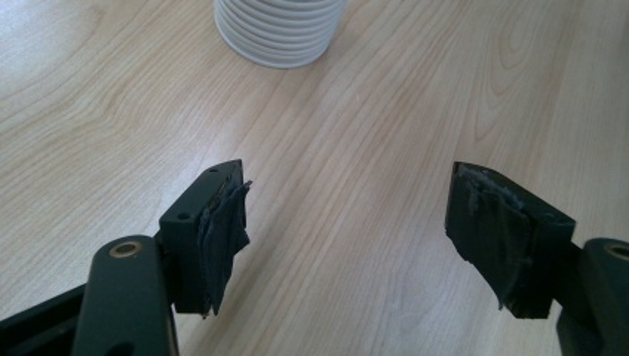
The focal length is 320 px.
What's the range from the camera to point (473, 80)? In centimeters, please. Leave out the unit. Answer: 22.4
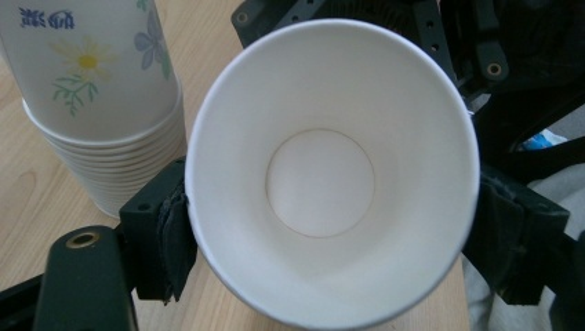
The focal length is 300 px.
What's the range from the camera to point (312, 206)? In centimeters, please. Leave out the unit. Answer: 12.3
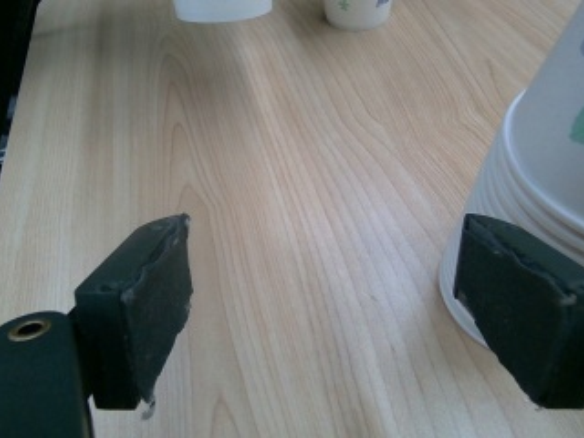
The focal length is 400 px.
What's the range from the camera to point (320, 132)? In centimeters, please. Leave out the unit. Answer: 25.9
